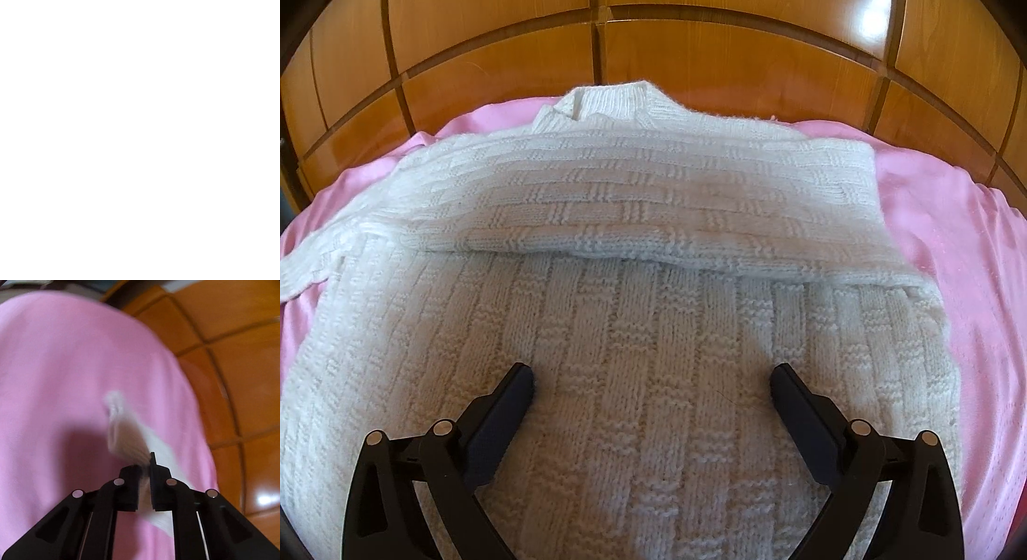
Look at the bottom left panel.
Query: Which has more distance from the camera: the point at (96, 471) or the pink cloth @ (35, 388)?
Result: point at (96, 471)
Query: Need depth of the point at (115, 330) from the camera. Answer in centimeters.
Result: 19.4
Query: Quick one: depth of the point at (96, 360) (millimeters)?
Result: 146
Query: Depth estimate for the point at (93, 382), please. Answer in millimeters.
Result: 135
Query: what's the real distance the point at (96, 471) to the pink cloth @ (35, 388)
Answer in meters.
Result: 0.094
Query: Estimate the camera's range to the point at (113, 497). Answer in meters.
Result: 0.059
